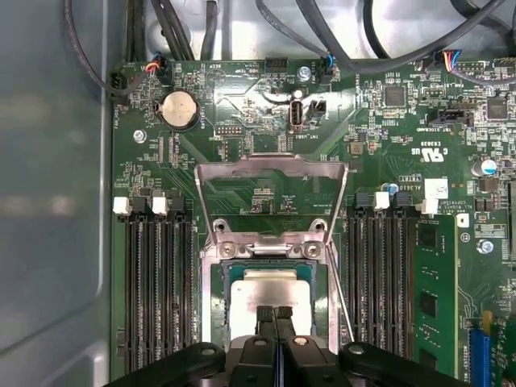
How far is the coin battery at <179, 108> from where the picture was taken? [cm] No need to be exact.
roughly 18cm
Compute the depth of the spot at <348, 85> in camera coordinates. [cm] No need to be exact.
roughly 18cm
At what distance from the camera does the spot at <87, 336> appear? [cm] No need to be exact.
roughly 16cm
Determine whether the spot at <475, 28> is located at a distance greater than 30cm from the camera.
no
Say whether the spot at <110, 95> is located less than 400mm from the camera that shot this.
yes
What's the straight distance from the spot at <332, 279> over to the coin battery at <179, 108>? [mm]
roughly 126mm
